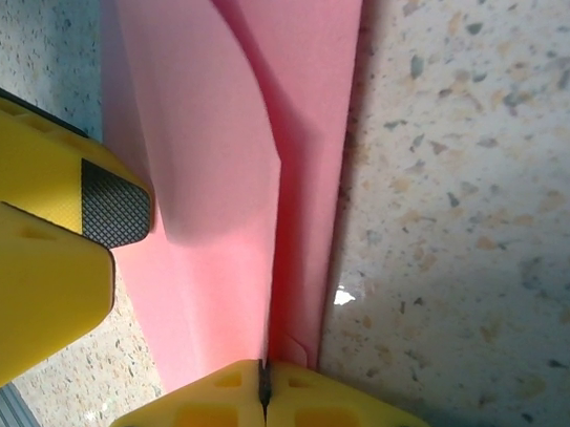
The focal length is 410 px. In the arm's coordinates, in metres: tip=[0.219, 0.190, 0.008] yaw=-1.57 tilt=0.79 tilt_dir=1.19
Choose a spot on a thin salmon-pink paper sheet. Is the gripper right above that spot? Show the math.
Thin salmon-pink paper sheet: pixel (228, 68)
Where the gripper would land: (276, 377)
Offset right in the image ~ -0.008 m
Offset up in the image ~ 0.069 m
Image right, in the arm's axes = (cos(yaw), sin(yaw)) = (cos(-1.57), sin(-1.57)) = (0.001, -1.000)
Image up, in the arm's axes = (-sin(yaw), cos(yaw)) = (1.000, 0.001)
Move = offset right * image right + offset up * image up = -0.008 * (0.001, -1.000) + 0.069 * (1.000, 0.001) = (0.069, 0.008) m
New position = tip + move = (0.219, 0.190) + (0.069, 0.008) = (0.288, 0.198) m
Distance to move = sqrt(0.069**2 + 0.008**2) = 0.069 m
Lined up (within 0.02 m)? 0.069 >= 0.02, so no
